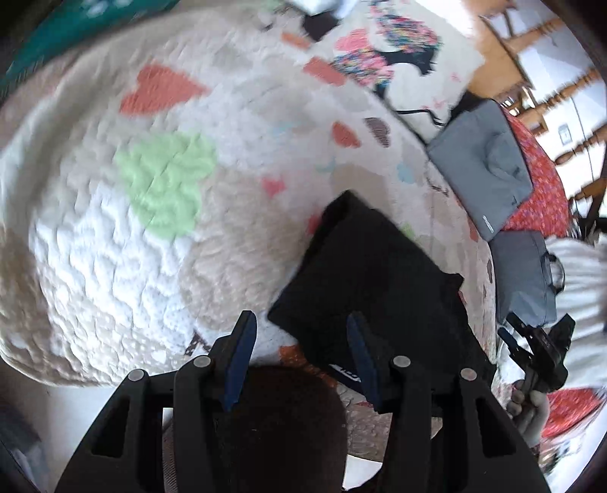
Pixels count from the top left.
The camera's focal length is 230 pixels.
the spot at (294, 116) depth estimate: 26.3 centimeters
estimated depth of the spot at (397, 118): 45.1 centimeters
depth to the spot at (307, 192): 23.1 centimeters
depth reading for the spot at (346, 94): 36.2 centimeters
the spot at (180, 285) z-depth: 15.0 centimeters
